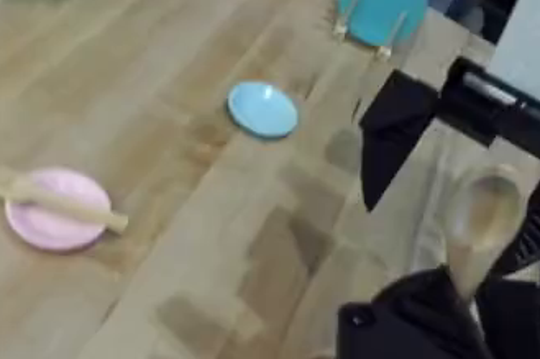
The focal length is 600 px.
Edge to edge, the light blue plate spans 80mm.
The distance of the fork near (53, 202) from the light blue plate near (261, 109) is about 262mm.
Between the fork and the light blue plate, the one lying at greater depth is the light blue plate.
